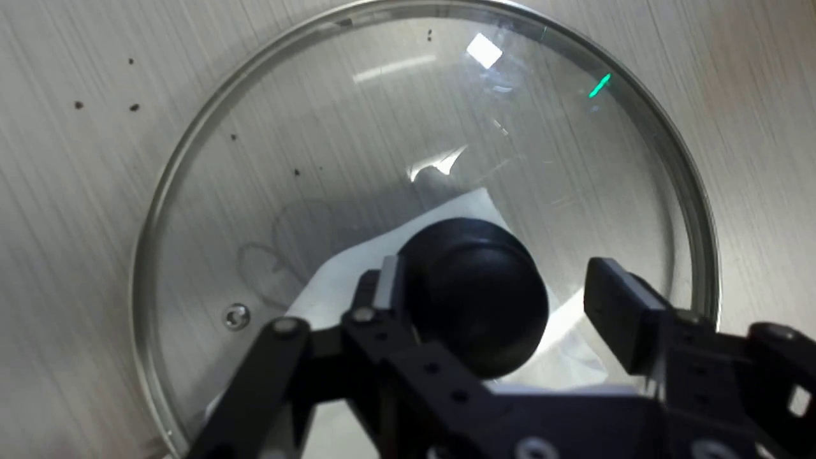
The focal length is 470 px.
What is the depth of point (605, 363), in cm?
23.1
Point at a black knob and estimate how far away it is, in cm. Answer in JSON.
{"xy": [477, 293], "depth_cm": 15.4}
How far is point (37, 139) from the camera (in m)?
0.195
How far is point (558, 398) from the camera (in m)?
0.089
